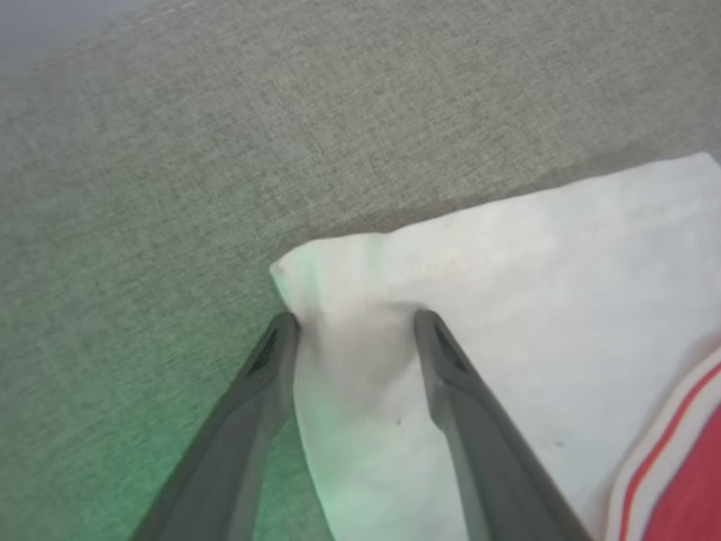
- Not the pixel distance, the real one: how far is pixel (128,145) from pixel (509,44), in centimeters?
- ~12.0 centimeters
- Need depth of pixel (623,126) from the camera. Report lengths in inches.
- Maybe 4.7 inches.
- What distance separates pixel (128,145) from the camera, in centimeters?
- Roughly 10.0 centimeters.
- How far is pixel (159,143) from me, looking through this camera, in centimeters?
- Pixel (159,143) sits about 10.1 centimeters away.
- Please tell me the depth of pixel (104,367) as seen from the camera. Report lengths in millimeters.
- Pixel (104,367) sits about 101 millimeters away.
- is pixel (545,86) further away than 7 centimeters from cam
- Yep.
